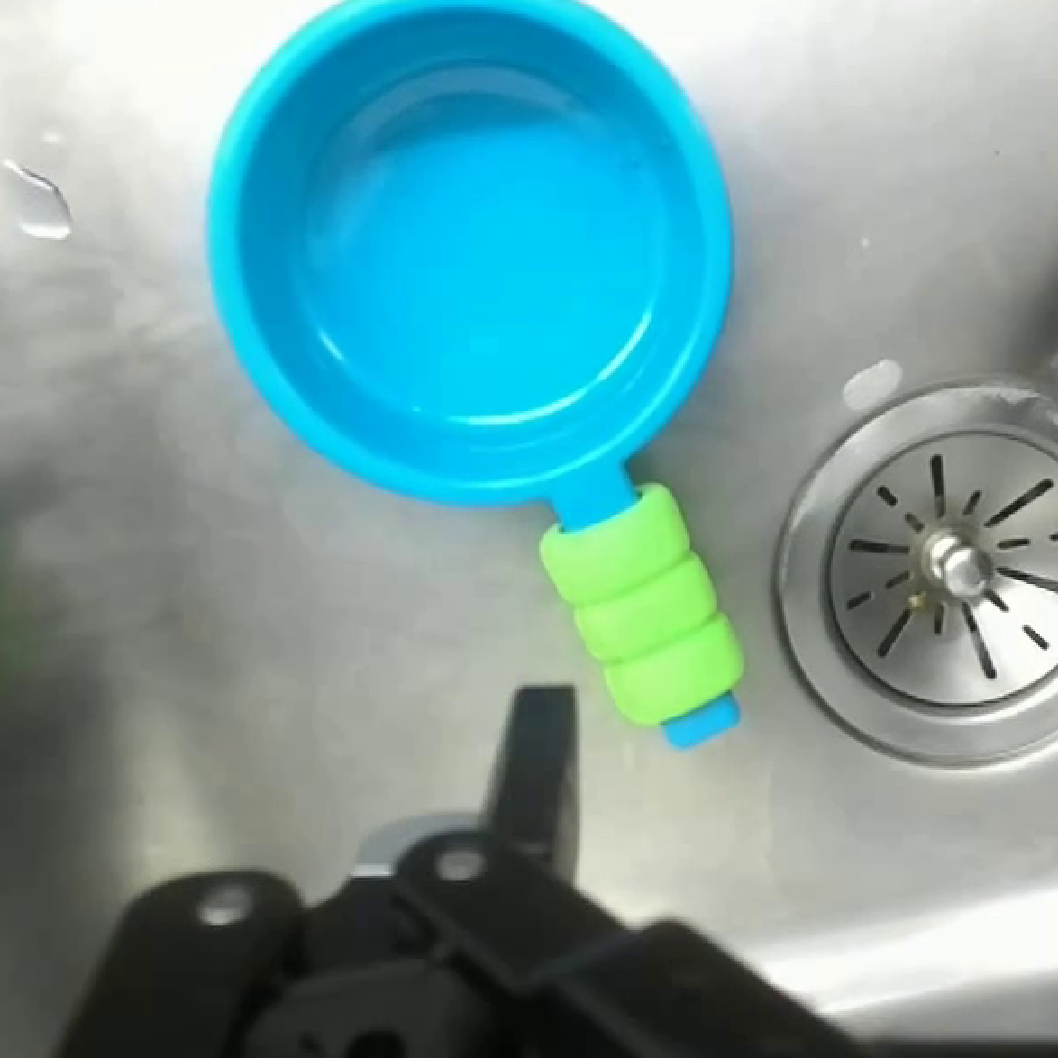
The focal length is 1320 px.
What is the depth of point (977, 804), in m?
0.396
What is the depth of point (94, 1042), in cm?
9.1
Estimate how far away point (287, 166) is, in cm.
30.3
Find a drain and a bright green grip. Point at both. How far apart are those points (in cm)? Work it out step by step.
Drain: at (961, 647), depth ≈ 38.0 cm
Bright green grip: at (624, 566), depth ≈ 32.4 cm
Difference across the image ≈ 9.6 cm
Depth difference = 38.0 − 32.4 = 5.6 cm
Straight-line distance = √(difference across the image² + depth difference²) = √(9.6² + 5.6²) = 11.1 cm
